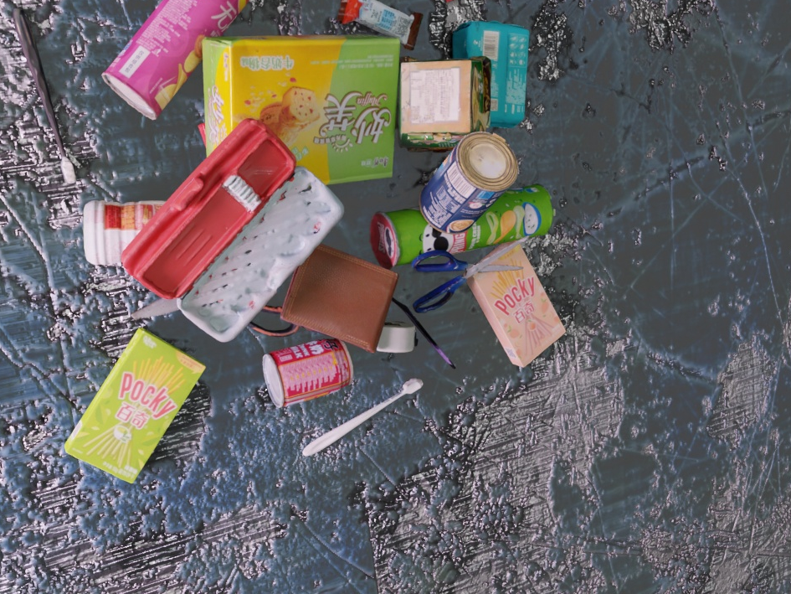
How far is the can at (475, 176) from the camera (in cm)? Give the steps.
Edges: (506, 142), (427, 221)
Physical span parallel to the image plane ~ 12.8 cm
Span in the image = sqrt((506 - 427)**2 + (221 - 142)**2) = 112 px
Focal length ~ 770 px
Distance = focal length * physical span / span in the image = 770 * 12.8 / 112 = 88.0 cm
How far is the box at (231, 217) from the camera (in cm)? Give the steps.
Edges: (286, 146), (135, 318)
Physical span parallel to the image plane ~ 23.6 cm
Span in the image = sqrt((286 - 135)**2 + (318 - 146)**2) = 229 px
Distance = focal length * physical span / span in the image = 770 * 23.6 / 229 = 79.4 cm
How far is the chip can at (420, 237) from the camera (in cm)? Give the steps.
Edges: (370, 243), (554, 209)
Physical span parallel to the image plane ~ 23.6 cm
Span in the image = sqrt((554 - 370)**2 + (243 - 209)**2) = 187 px
Distance = focal length * physical span / span in the image = 770 * 23.6 / 187 = 97.2 cm
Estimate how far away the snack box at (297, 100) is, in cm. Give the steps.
Edges: (203, 109), (397, 109)
Physical span parallel to the image plane ~ 21.1 cm
Span in the image = 397 - 203 = 194 px
Distance = focal length * physical span / span in the image = 770 * 21.1 / 194 = 83.7 cm
